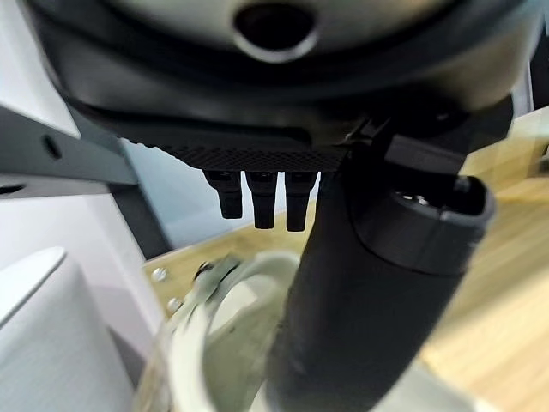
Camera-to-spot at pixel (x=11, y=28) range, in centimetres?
It's about 19.7 centimetres away.

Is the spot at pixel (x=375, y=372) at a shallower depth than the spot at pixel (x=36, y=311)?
Yes

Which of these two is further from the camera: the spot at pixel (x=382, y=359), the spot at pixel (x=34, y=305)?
The spot at pixel (x=34, y=305), it's more distant.

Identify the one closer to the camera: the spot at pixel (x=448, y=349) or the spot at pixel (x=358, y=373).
Should be the spot at pixel (x=358, y=373).

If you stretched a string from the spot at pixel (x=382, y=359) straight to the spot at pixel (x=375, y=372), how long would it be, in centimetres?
Somewhere around 0.7 centimetres.

